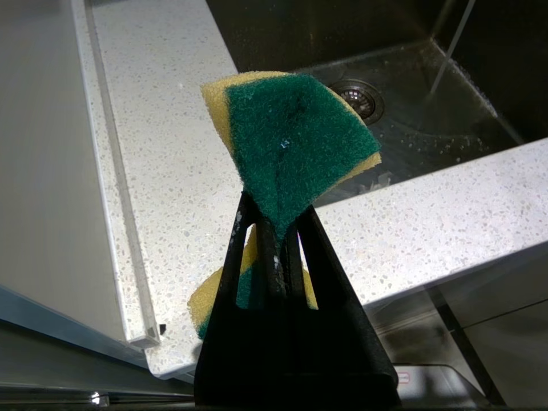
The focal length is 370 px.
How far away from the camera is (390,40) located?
0.781 metres

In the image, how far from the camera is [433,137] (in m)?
0.705

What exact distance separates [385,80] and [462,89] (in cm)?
15.0

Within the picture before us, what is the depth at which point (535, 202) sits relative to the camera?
1.218ft

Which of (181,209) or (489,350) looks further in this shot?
(489,350)

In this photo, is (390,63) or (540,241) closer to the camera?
(540,241)

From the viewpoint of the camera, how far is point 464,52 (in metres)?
0.773

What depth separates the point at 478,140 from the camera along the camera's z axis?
705 mm

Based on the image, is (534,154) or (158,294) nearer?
(158,294)

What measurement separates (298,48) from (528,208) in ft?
1.636

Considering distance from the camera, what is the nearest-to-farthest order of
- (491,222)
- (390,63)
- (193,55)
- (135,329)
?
1. (135,329)
2. (491,222)
3. (193,55)
4. (390,63)

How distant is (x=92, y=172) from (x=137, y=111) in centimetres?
10.3

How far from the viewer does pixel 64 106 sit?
1.099ft

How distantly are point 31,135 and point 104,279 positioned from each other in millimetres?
121

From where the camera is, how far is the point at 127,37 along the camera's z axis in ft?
1.542

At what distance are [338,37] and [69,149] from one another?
1.909 feet

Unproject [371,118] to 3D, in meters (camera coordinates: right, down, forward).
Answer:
(0.181, -0.163, 0.716)

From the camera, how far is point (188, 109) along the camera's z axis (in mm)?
415

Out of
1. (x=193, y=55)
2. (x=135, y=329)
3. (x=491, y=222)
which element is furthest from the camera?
(x=193, y=55)

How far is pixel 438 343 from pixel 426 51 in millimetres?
706

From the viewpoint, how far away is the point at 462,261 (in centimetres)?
33.9

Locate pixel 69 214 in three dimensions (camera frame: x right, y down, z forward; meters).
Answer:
(-0.154, 0.007, 0.266)

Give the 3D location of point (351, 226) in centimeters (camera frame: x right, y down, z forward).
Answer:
(7.0, 2.0, 35.0)
